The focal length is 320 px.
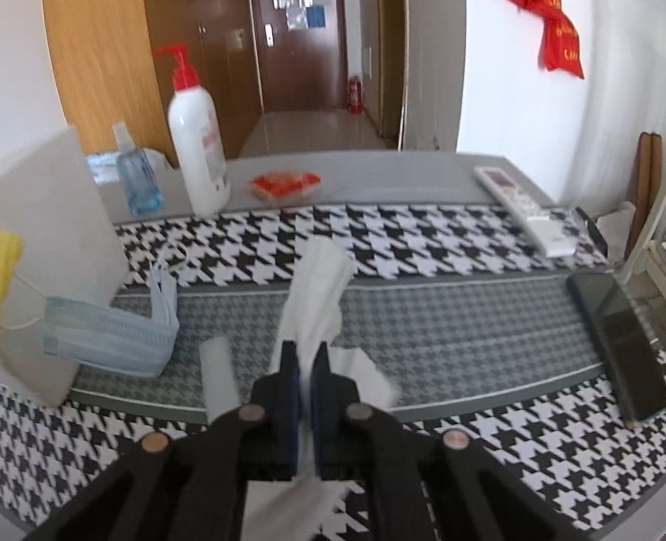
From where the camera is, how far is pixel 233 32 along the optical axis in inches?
79.83

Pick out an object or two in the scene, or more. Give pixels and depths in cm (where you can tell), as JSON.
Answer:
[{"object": "box", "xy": [20, 229]}, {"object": "white foam strip", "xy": [221, 378], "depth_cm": 19.3}, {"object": "tissue", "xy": [318, 290], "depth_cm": 12.9}]

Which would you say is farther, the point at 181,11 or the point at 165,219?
the point at 181,11

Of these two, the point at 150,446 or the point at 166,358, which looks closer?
the point at 150,446

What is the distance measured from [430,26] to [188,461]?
68.54 inches

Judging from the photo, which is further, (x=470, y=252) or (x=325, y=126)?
(x=325, y=126)

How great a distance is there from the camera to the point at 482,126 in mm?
1131

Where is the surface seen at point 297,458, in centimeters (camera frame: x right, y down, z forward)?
(-0.8, 4.7, 6.8)

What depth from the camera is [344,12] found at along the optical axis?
262.1 cm

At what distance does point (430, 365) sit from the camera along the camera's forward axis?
7.87 inches

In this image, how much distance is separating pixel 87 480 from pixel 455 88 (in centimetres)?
149.8

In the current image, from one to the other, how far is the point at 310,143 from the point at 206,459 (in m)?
2.74

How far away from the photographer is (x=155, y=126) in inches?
45.36

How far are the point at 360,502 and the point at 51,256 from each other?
0.846ft

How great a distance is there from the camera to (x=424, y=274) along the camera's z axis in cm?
26.6

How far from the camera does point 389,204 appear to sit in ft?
1.16

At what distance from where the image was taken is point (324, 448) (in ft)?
0.23

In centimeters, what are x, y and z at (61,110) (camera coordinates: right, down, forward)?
(-131.8, -80.9, 95.8)
